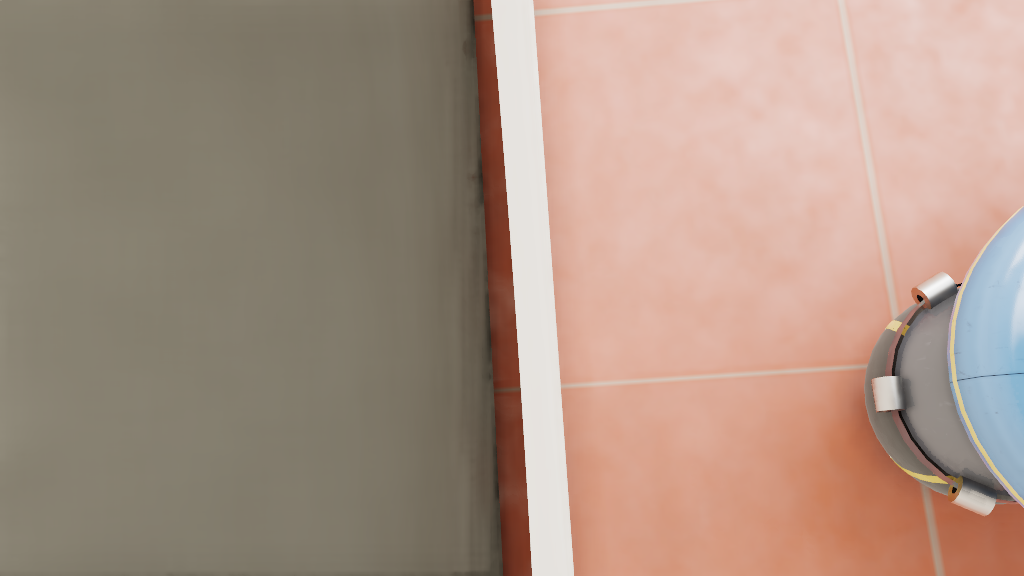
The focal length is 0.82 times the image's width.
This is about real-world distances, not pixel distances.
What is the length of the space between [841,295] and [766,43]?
343 millimetres

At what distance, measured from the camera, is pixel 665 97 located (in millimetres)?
1089

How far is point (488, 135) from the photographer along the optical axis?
1.093 meters

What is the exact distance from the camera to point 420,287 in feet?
1.687

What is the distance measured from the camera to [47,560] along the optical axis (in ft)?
0.429

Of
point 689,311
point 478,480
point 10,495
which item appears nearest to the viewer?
point 10,495

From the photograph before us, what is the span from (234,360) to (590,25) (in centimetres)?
99.6

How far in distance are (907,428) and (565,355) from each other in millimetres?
378

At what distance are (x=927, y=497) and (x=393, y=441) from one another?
0.776 metres

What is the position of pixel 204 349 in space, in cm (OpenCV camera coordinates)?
(-7.1, 1.4, 19.4)

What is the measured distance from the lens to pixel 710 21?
1.111 meters

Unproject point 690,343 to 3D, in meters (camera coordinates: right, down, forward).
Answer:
(0.213, 0.066, 1.010)

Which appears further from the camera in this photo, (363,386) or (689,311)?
(689,311)

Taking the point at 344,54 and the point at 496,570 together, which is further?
the point at 496,570

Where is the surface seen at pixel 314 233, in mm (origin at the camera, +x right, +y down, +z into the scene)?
(-68, -19, 292)

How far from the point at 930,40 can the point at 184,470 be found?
3.757ft

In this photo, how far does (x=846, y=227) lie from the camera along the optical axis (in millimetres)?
1032

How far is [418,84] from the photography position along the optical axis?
567mm

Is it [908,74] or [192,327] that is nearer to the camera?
[192,327]

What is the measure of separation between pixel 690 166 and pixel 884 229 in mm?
245

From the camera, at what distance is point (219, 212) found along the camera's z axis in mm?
209

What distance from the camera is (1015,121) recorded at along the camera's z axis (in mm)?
1051

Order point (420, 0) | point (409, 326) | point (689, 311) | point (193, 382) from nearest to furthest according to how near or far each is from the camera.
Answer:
point (193, 382), point (409, 326), point (420, 0), point (689, 311)
